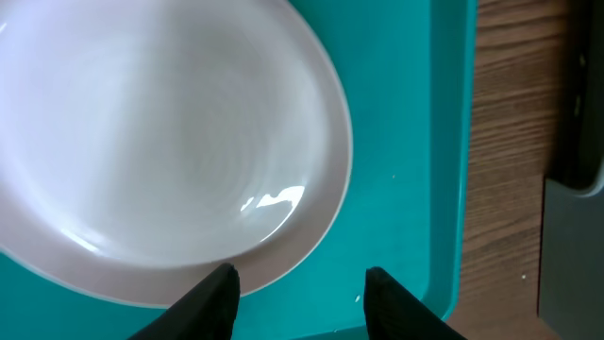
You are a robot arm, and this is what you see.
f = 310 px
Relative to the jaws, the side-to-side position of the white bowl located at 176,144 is 6 cm left.
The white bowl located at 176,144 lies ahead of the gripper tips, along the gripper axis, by 8 cm.
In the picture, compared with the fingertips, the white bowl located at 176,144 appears higher.
